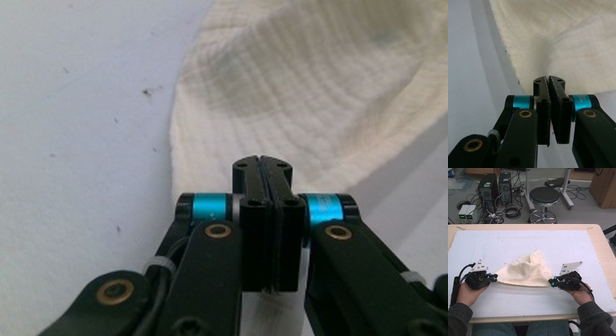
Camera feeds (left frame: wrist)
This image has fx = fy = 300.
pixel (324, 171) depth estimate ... 15.6 centimetres.
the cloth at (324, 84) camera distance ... 18.4 centimetres.
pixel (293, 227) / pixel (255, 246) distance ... 1.2 centimetres.
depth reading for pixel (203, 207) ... 8.7 centimetres.
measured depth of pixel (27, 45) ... 21.0 centimetres.
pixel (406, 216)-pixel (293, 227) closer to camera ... Pixel (293, 227).
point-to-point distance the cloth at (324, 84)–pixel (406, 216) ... 8.8 centimetres.
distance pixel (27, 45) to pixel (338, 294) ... 24.4 centimetres.
